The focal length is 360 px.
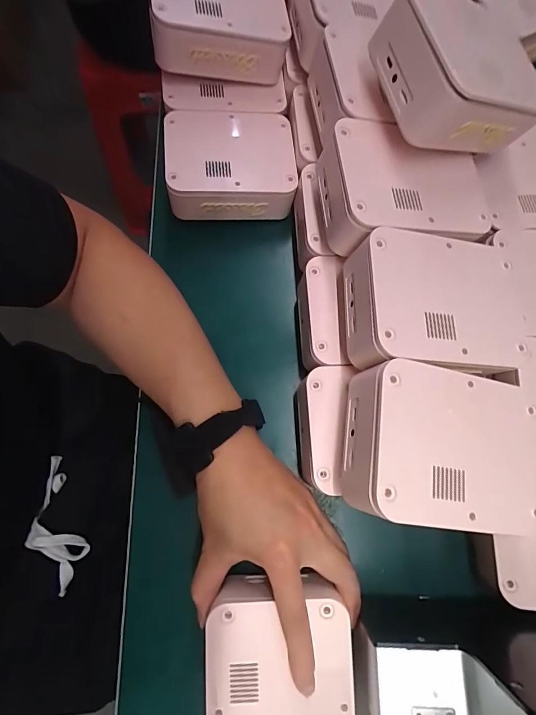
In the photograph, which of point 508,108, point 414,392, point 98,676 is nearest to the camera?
point 414,392

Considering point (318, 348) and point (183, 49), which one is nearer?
point (318, 348)

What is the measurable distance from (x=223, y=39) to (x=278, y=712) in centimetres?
52.8

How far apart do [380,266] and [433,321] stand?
0.05 m

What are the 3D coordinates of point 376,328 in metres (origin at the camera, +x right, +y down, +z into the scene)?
(0.071, -0.019, 0.238)

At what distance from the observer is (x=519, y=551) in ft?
0.87

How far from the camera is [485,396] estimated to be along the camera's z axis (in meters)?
0.25

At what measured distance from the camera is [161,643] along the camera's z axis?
28.0 cm

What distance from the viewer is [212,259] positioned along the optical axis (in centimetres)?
43.8

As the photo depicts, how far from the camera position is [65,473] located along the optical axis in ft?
1.24

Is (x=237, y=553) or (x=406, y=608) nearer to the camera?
(x=237, y=553)

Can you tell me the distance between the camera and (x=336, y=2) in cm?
32.8

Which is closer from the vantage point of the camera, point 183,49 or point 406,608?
point 406,608

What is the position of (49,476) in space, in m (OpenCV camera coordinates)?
(-0.221, 0.121, 0.369)

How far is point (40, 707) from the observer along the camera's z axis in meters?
0.35

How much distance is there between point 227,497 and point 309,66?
0.38 m

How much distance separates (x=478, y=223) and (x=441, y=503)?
0.22 metres

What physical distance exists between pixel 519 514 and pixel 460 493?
0.05 m

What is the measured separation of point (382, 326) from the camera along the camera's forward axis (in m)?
0.24

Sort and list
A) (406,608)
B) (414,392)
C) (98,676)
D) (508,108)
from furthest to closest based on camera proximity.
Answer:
(98,676) > (406,608) > (508,108) > (414,392)

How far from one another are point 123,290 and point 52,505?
0.24m

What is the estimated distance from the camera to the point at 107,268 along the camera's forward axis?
28.9cm

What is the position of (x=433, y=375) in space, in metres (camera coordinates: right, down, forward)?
(0.108, 0.012, 0.237)
